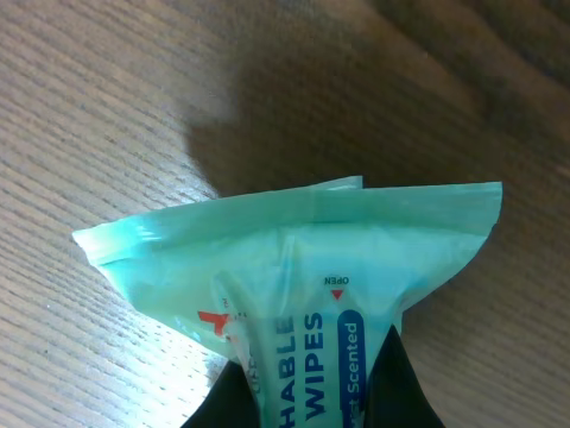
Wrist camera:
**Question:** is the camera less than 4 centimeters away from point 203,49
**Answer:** nope

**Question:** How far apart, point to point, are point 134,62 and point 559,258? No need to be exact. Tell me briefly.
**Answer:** The distance of point 134,62 from point 559,258 is about 13 centimeters.

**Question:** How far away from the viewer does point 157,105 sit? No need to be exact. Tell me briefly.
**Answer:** From the lens, point 157,105 is about 10 centimeters away.

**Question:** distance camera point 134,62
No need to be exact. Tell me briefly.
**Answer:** In camera coordinates, point 134,62 has a depth of 10 centimeters.

